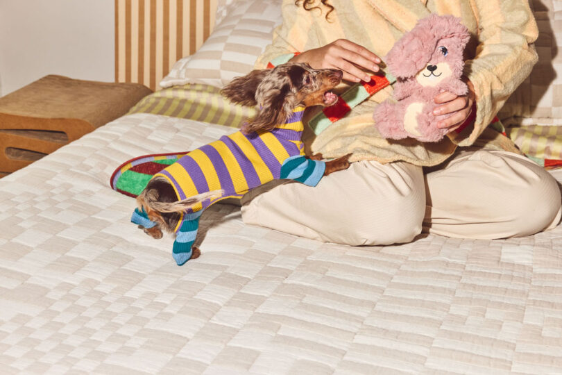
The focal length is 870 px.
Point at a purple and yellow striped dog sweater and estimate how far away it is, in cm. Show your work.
Location: (236, 172)
Edges: (138, 223), (302, 135)
Apparent size = sqrt((302 - 138)^2 + (223 - 135)^2) = 186 px
Real size ≈ 34.3 cm
Depth = focal length * real size / apparent size = 870 * 34.3 / 186 = 160.4 cm
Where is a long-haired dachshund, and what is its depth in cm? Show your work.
Location: (241, 153)
Edges: (150, 234), (339, 71)
Apparent size = sqrt((339 - 150)^2 + (234 - 71)^2) = 250 px
Real size ≈ 45.7 cm
Depth = focal length * real size / apparent size = 870 * 45.7 / 250 = 159.0 cm
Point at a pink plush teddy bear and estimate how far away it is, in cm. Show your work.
Location: (422, 78)
Edges: (399, 138), (447, 16)
Apparent size = sqrt((447 - 399)^2 + (138 - 16)^2) = 131 px
Real size ≈ 22.4 cm
Depth = focal length * real size / apparent size = 870 * 22.4 / 131 = 148.8 cm
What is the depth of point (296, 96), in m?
1.599
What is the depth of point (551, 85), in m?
2.038
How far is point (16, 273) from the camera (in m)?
1.506
